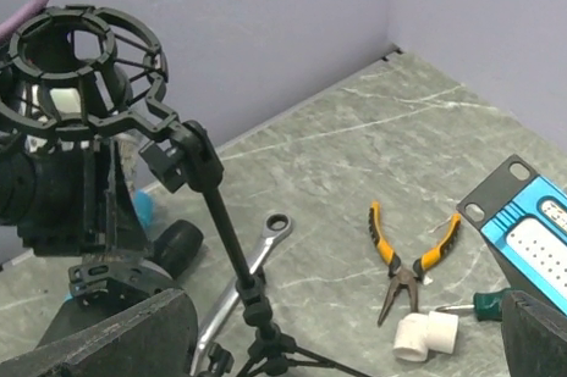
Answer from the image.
Which way should the camera pan to push the pliers at 405,277 further from the centre of the view, right or left?
left

If the image gets a direction arrow showing which way the green screwdriver at 484,308 must move to reach the gripper, does it point left or right?
left

